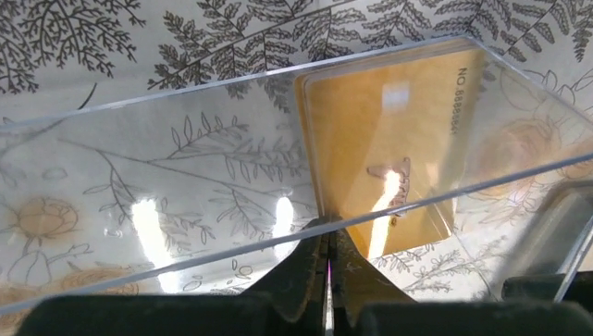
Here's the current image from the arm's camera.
Roughly how much farther back than the surface at (40,2) is the surface at (43,194)? No need to be exact.
roughly 3 cm
Which of the surface at (72,28) or the surface at (127,232) is the shorter distance from the camera?
the surface at (72,28)
Where along the depth axis is the surface at (553,36), counting from the camera? No need to be exact.
roughly 12 cm
State how much farther from the camera the surface at (8,257) is than the surface at (55,301). No need to be exact.
roughly 11 cm
Let me check the distance from the surface at (43,194) to the surface at (553,36). No need to be exact.
roughly 17 cm
